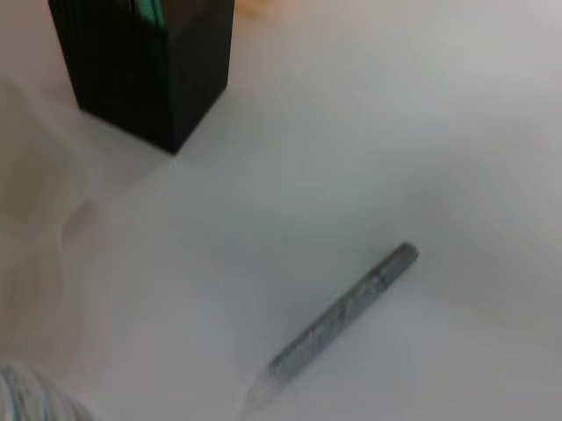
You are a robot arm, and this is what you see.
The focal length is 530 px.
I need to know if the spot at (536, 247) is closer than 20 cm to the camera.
no
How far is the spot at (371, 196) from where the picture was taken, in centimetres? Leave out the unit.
34.2
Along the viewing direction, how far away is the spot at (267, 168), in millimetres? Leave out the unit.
341
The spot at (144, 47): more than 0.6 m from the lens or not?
no
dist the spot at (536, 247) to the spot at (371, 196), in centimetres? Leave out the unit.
10.9
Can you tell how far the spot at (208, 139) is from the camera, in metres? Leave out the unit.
0.346
